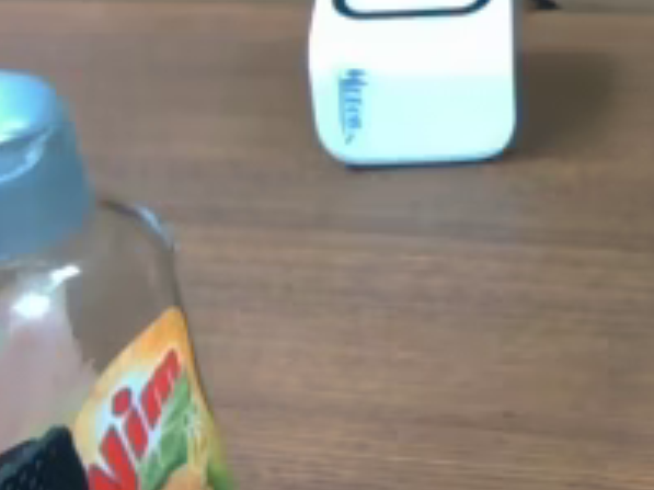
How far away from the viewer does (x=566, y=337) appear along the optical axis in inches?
14.81

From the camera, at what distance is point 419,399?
366 millimetres

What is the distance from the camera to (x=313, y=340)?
40.0cm

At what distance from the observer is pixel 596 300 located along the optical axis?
390 mm

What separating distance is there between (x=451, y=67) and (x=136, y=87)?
0.202 m

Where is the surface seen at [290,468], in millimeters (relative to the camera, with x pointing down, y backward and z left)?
(68, -351, 8)

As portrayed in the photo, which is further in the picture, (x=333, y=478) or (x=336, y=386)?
(x=336, y=386)

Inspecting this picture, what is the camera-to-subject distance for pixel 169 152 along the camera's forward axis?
1.742 feet

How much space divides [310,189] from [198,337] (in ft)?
0.328

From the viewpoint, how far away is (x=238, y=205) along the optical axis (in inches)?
18.99

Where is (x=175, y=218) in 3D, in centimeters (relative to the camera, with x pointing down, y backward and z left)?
(-1.2, -48.2, 6.0)

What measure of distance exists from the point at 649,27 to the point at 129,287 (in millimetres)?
427

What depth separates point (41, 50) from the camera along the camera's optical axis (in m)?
0.656

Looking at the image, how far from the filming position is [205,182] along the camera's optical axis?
1.649 ft

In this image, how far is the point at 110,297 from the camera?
225mm

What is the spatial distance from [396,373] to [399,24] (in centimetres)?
16.9

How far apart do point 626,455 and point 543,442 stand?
0.026 metres

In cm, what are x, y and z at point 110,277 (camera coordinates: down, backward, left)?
(0.6, -22.5, 4.0)

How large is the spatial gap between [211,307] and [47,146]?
22.0 cm
